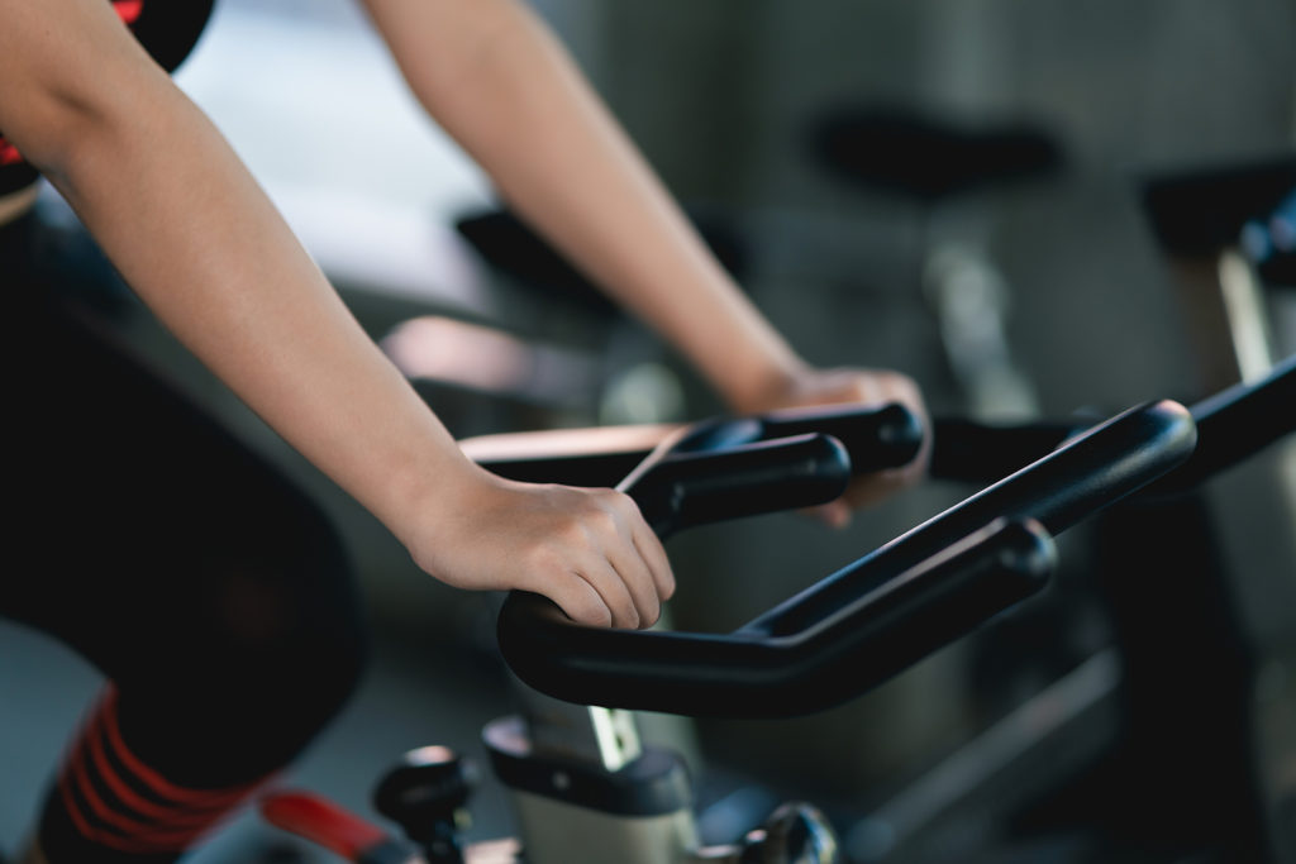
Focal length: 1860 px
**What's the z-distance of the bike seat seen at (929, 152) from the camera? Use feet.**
5.8

